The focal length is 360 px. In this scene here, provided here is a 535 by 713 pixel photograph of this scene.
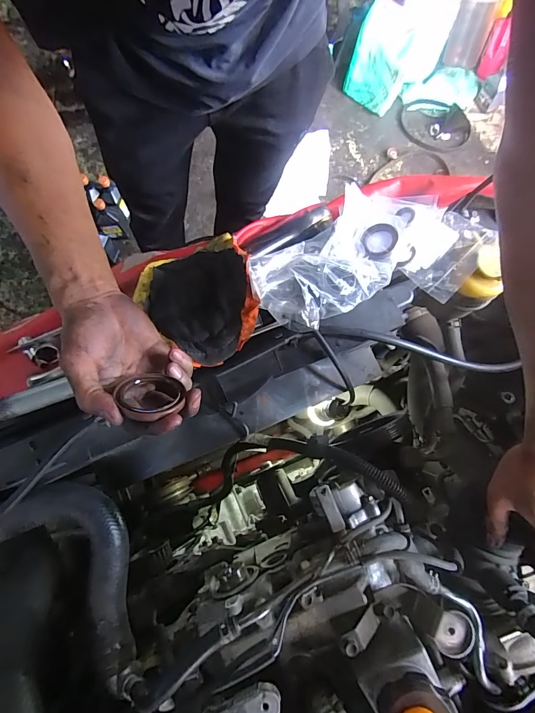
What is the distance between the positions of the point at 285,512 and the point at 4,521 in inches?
15.42

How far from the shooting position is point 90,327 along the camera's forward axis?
0.304 m

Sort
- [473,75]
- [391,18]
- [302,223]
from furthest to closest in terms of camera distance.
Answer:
[473,75]
[391,18]
[302,223]

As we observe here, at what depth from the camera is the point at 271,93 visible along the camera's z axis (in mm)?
530

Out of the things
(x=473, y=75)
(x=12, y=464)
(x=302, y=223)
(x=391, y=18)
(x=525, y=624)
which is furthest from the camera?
(x=473, y=75)

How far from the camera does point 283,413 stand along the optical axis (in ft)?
1.457

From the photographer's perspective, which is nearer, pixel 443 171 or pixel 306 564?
pixel 306 564

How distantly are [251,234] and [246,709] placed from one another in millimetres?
541

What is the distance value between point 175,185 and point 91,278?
1.555 ft

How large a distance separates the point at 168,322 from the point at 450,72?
6.615 ft

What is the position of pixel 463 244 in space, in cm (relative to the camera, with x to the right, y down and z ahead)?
(26.4, -15.1, 48.9)

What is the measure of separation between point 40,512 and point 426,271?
560mm

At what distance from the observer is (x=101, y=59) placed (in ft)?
1.512

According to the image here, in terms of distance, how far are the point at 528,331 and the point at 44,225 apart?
1.394 feet

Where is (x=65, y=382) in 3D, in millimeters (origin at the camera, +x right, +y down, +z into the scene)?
(-244, 32, 438)

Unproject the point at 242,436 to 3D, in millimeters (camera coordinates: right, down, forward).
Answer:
(-30, 95, 431)

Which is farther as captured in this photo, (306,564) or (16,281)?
(16,281)

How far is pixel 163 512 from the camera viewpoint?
0.741 m

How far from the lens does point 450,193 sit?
0.506 metres

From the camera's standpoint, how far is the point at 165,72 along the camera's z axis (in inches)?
18.35

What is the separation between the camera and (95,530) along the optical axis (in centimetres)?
43.8

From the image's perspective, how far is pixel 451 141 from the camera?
1652mm
